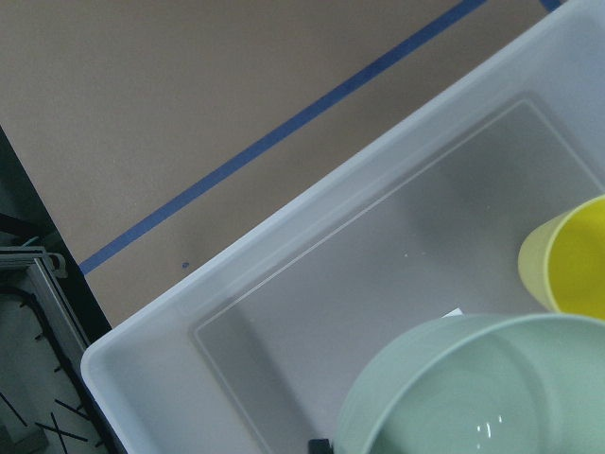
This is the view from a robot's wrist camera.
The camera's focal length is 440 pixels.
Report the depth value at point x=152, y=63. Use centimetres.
34.6 cm or so.
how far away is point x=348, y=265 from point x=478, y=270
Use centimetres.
Somewhere around 8.7 cm.
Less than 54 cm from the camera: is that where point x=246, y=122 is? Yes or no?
Yes
